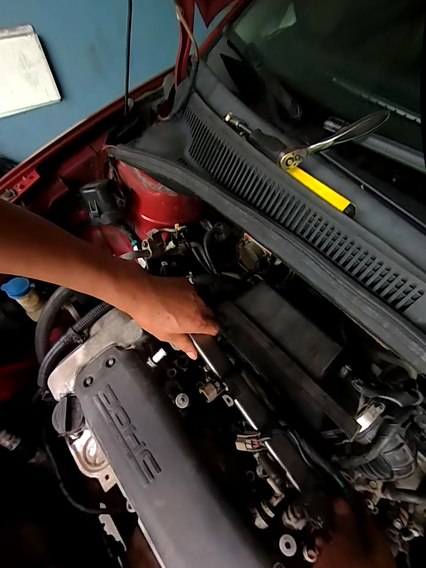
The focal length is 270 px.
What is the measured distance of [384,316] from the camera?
0.302 m

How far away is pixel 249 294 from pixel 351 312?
14.3 cm

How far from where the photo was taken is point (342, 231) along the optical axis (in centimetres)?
33.5

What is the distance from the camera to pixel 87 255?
0.966ft

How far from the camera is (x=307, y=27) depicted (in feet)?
2.209

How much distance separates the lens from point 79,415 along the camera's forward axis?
42.8 centimetres

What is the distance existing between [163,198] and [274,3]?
1.535 feet

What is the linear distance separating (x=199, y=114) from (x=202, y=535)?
2.089 feet

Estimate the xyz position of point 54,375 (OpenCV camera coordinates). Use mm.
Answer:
(-270, 155, 461)

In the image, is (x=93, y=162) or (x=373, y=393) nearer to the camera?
(x=373, y=393)

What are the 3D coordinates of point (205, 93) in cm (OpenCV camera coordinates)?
(-1.6, -39.0, 55.5)

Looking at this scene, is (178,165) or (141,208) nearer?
(178,165)

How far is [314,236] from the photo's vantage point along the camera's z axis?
0.361m

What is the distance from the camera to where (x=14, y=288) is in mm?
482

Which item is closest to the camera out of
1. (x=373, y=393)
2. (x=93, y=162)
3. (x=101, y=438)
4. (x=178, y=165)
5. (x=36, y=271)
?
(x=36, y=271)

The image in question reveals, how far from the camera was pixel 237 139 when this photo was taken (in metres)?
0.431

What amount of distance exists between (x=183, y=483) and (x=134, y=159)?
0.519 metres

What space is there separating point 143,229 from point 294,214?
383 mm

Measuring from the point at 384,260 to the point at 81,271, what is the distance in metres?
0.341

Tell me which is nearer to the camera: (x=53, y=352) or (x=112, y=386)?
(x=112, y=386)

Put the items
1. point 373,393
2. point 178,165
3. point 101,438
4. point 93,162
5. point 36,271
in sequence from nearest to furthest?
point 36,271 → point 373,393 → point 101,438 → point 178,165 → point 93,162

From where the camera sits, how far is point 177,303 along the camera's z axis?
34.8 centimetres

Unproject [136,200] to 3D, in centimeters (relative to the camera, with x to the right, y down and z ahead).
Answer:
(-17.3, -18.9, 61.4)
